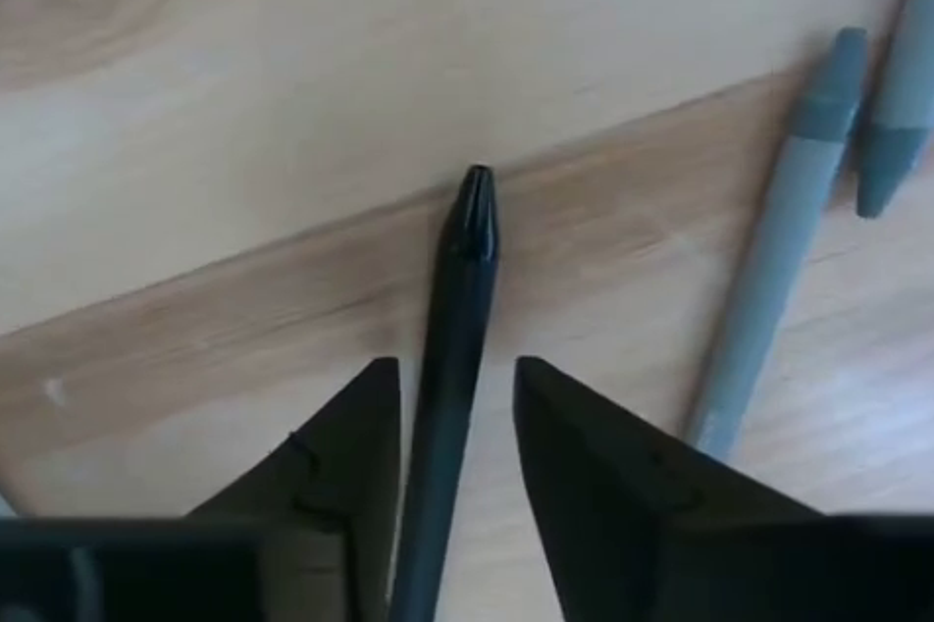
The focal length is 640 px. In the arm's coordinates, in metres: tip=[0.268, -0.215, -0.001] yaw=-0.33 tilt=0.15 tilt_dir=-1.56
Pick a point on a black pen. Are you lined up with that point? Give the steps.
Black pen: at (452, 344)
Spot straight below the gripper: (458, 379)
Offset right in the image ≈ -0.001 m
Offset up in the image ≈ 0.007 m
Image right, in the arm's axes = (cos(yaw), sin(yaw)) = (cos(-0.33), sin(-0.33)) = (0.946, -0.324)
Image up, in the arm's axes = (-sin(yaw), cos(yaw)) = (0.324, 0.946)
Move = offset right × image right + offset up × image up = -0.001 × (0.946, -0.324) + 0.007 × (0.324, 0.946) = (0.001, 0.007) m
Target = tip + move = (0.268, -0.215) + (0.001, 0.007) = (0.269, -0.208) m
Length of the move = √(0.001² + 0.007²) = 0.007 m
Lined up (within 0.02 m)? 0.007 < 0.02, so yes
